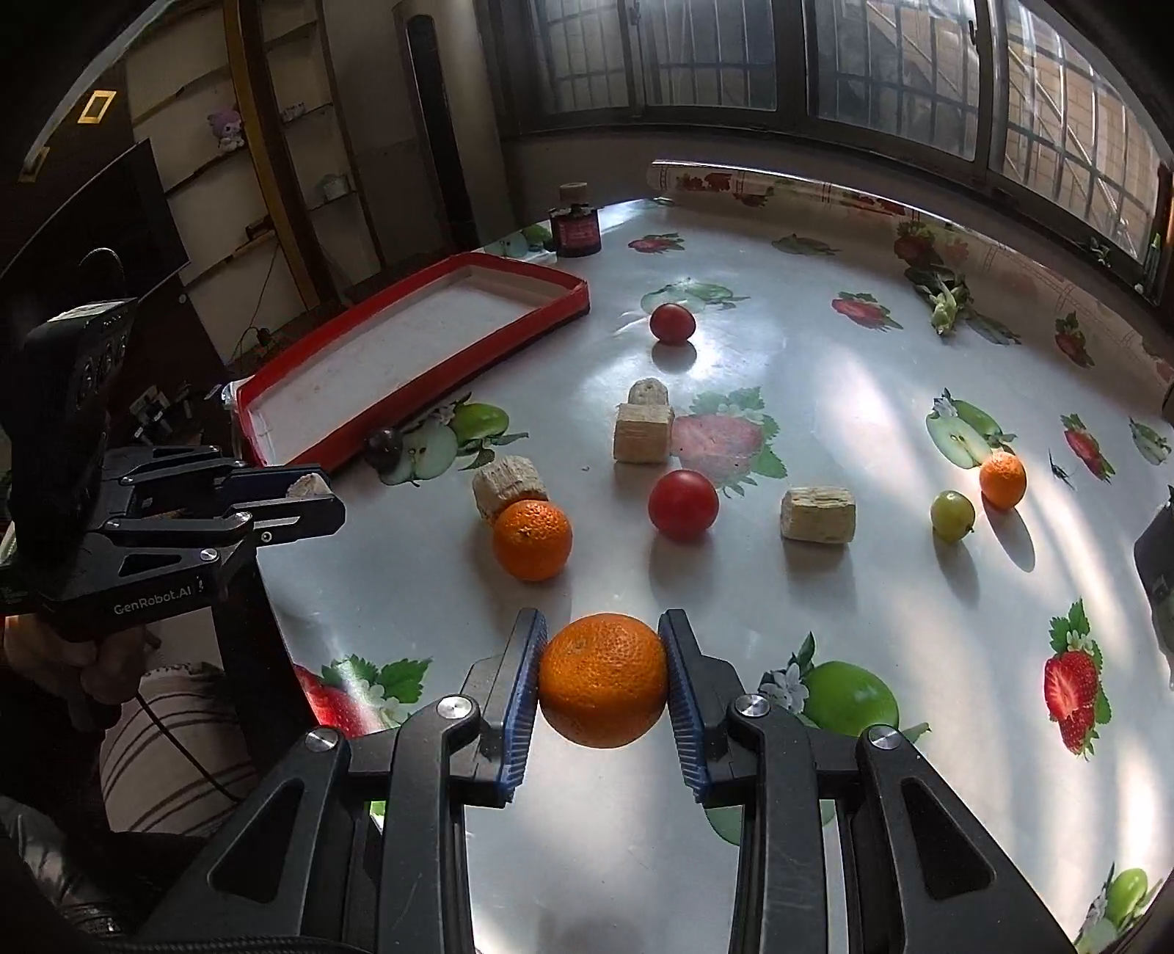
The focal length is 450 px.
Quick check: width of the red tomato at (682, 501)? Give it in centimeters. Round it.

3 centimeters

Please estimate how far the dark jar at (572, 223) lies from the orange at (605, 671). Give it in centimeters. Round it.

51 centimeters

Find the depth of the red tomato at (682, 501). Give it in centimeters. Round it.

20 centimeters

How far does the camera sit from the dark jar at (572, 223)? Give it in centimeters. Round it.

45 centimeters

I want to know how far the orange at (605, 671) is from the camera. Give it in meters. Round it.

0.10 meters

